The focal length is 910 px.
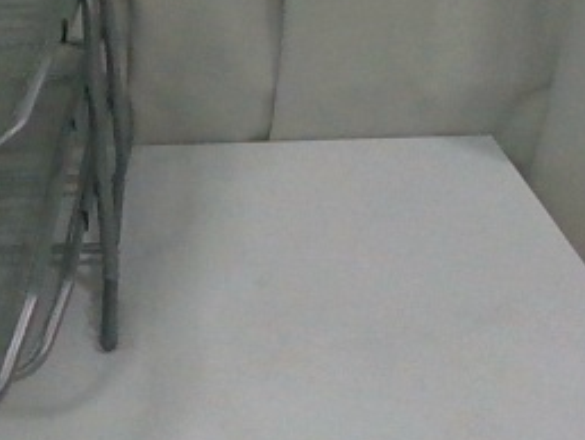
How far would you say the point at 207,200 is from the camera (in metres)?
0.675

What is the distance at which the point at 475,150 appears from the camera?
76.5 centimetres

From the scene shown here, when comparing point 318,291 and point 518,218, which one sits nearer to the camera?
point 318,291

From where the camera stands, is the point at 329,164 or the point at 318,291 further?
the point at 329,164

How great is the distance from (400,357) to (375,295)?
0.201ft

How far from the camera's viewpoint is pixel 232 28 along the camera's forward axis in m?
0.694

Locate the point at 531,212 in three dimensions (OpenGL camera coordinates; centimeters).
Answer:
(17.2, 0.6, -68.8)

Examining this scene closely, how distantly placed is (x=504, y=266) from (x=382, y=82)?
19.9 cm

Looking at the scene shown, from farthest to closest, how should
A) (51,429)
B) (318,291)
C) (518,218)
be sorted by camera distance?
(518,218) > (318,291) > (51,429)

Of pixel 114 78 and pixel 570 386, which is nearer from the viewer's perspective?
pixel 570 386

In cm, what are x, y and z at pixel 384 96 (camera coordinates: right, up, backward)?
(7.3, 10.1, -75.4)

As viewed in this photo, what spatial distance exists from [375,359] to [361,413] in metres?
0.048

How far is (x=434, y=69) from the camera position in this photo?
0.744 m

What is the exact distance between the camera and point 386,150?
2.486 ft

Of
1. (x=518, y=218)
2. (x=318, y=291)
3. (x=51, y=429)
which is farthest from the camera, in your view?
(x=518, y=218)

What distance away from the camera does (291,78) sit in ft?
2.378

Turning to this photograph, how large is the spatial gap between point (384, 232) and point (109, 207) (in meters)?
0.204

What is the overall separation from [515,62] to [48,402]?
1.550 ft

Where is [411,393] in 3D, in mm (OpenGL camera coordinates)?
(64, -96, -510)

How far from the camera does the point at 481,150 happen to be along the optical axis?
0.766m

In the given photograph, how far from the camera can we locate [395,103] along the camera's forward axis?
2.492 feet

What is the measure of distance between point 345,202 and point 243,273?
0.119 metres

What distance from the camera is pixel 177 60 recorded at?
2.299ft
